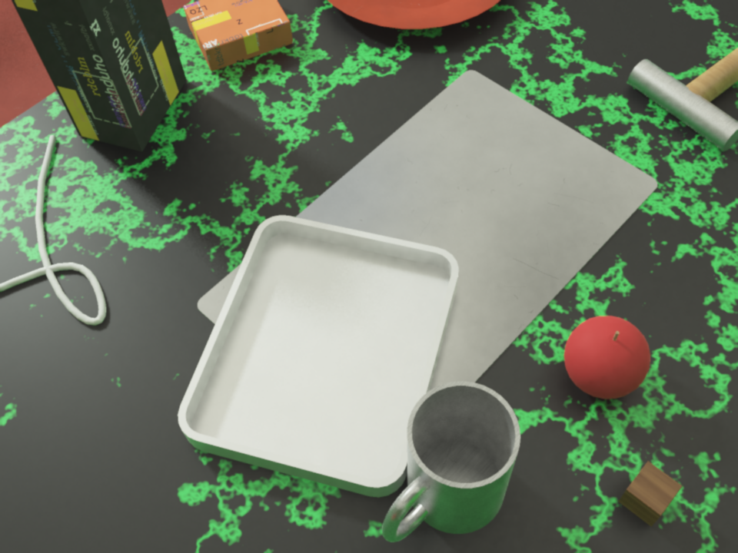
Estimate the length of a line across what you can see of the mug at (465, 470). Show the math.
Physical size ~ 6.4 cm
Edge pixels: (407, 456), (508, 481)
Size in the image = sqrt((508 - 407)**2 + (481 - 456)**2) = 104 px
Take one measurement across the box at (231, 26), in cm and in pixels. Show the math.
Physical size ~ 9.1 cm
Edge pixels: (195, 39), (282, 9)
Size in the image = sqrt((282 - 195)**2 + (39 - 9)**2) = 92 px
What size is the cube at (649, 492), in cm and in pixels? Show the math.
Physical size ~ 3.4 cm
Edge pixels: (635, 513), (664, 474)
Size in the image = sqrt((664 - 635)**2 + (513 - 474)**2) = 49 px
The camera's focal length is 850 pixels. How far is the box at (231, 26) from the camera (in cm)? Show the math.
Distance from the camera = focal length * physical size / size in the image = 850 * 9.1 / 92 = 84.1 cm
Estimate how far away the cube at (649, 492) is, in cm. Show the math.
Distance from the camera = focal length * physical size / size in the image = 850 * 3.4 / 49 = 59.0 cm
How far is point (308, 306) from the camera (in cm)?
68.6
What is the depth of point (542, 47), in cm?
83.6
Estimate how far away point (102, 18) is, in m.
0.672
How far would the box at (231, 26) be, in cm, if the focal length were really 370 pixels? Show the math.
Distance from the camera = focal length * physical size / size in the image = 370 * 9.1 / 92 = 36.6 cm
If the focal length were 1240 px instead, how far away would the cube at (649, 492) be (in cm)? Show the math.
Distance from the camera = focal length * physical size / size in the image = 1240 * 3.4 / 49 = 86.0 cm
